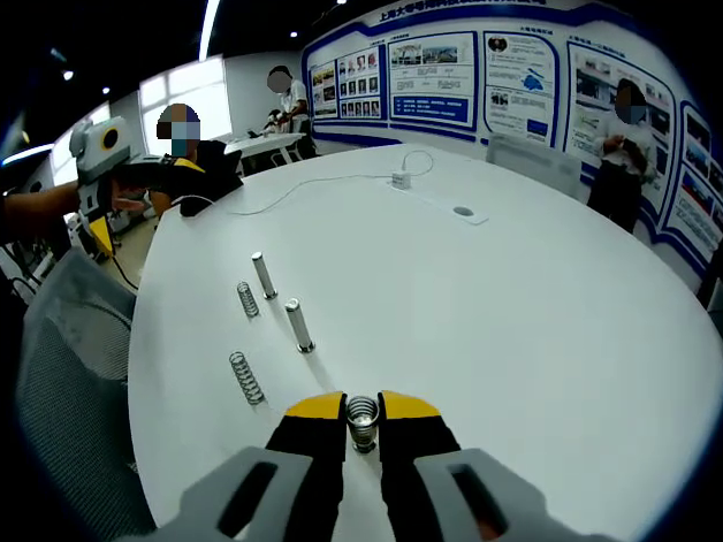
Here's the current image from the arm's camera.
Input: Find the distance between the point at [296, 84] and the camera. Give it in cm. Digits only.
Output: 209.6
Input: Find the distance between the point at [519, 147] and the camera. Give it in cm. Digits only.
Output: 73.4
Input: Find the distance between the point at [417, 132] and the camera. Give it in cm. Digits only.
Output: 233.4
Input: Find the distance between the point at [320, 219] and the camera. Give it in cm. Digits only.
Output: 42.4
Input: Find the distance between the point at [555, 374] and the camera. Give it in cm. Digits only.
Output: 16.2
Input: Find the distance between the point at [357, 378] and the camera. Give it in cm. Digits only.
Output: 18.7
